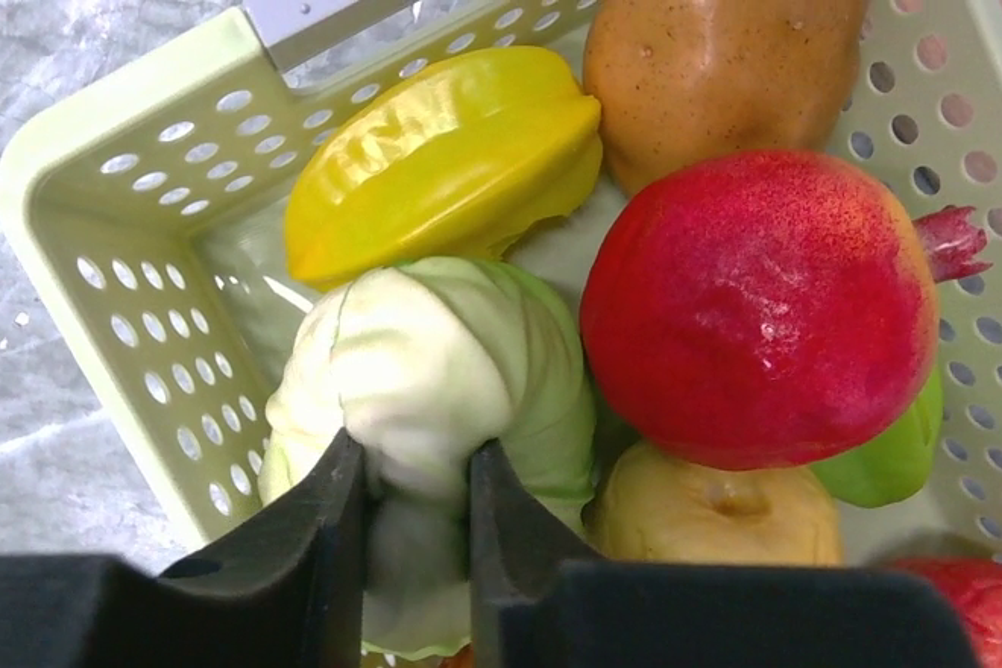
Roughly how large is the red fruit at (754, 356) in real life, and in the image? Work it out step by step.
Physical size ≈ 6.9 cm
Edges: (714, 466), (829, 157)
Apparent size = √((829 - 714)² + (466 - 157)²) = 330 px
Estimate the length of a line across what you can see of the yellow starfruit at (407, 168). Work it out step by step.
Physical size ≈ 8.2 cm
Edges: (293, 190), (596, 134)
Apparent size = √((596 - 293)² + (190 - 134)²) = 308 px
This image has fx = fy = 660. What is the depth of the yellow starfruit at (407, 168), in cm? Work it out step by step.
Depth = focal length · physical size / apparent size = 660 · 8.2 / 308 = 17.6 cm
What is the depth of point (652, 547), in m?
0.170
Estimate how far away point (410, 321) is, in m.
0.127
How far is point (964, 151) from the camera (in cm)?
15.7
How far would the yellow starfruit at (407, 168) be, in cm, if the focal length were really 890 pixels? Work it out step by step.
Depth = focal length · physical size / apparent size = 890 · 8.2 / 308 = 23.7 cm
